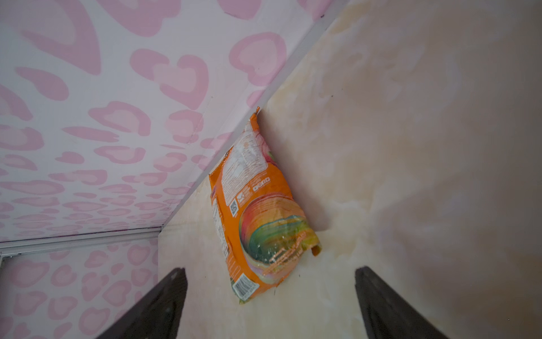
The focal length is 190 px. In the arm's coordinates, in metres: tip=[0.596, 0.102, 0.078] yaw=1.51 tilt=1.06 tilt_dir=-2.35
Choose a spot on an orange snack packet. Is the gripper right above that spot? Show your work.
Orange snack packet: at (266, 234)
Spot straight below the gripper: (335, 258)
Error right in the picture ≈ -0.034 m
Error up in the picture ≈ 0.013 m
Picture right, in the arm's axes = (cos(yaw), sin(yaw)) = (cos(1.51), sin(1.51)) = (0.061, 0.998)
Picture up, in the arm's axes = (-sin(yaw), cos(yaw)) = (-0.998, 0.061)
Move = error right × picture right + error up × picture up = -0.034 × (0.061, 0.998) + 0.013 × (-0.998, 0.061) = (-0.015, -0.033) m
Target = tip + move = (0.596, 0.102) + (-0.015, -0.033) = (0.581, 0.069) m
Length of the move = √((-0.015)² + (-0.033)²) = 0.036 m
Lined up (within 0.02 m)? 0.036 ≥ 0.02, so no
